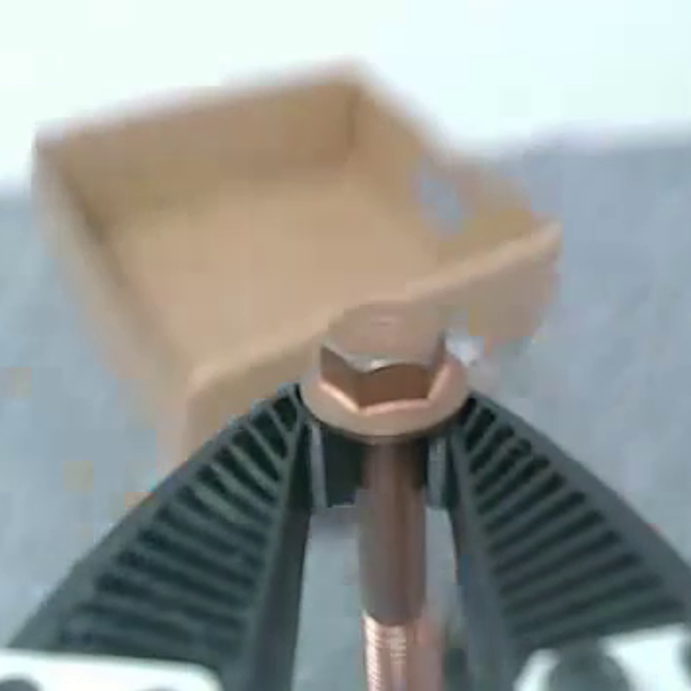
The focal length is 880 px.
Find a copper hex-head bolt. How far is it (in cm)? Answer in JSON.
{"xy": [387, 379], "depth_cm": 10.7}
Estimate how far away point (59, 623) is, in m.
0.080
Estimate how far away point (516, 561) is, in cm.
8.9
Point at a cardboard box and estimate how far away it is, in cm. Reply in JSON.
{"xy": [217, 221], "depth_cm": 50.6}
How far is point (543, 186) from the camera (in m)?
0.591
